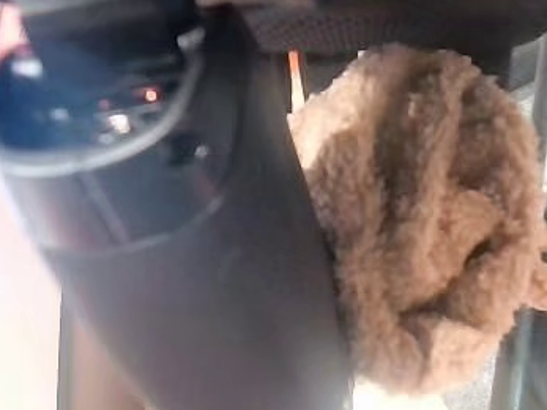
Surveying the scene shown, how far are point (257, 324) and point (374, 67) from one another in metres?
0.042

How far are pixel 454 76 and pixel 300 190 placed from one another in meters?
0.030

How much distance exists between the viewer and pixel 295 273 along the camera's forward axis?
0.064 meters

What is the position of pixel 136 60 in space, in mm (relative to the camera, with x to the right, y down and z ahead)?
(-15, -16, 57)

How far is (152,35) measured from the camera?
54 millimetres

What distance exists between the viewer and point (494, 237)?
0.220 feet

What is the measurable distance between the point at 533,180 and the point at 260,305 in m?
0.044

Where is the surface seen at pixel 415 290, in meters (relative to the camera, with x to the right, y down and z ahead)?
(0.021, 0.013, 0.070)

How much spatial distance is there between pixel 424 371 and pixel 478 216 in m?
0.025

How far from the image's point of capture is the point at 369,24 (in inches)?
2.65

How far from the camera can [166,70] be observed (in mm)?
55

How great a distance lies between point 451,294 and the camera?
0.069m

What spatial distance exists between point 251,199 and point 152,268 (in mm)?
13

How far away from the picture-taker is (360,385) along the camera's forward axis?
0.244 feet

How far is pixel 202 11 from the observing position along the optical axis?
56 mm

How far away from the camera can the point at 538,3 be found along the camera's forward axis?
5.7cm

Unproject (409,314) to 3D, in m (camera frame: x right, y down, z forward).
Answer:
(0.020, 0.016, 0.070)
